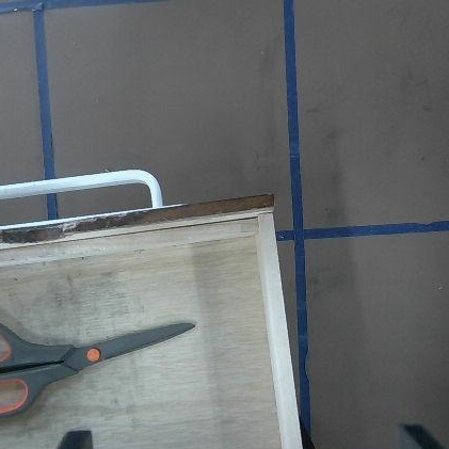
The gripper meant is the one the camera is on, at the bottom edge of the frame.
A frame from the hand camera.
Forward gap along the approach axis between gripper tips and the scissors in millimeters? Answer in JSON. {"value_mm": 217}
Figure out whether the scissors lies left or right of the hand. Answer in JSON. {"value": "left"}
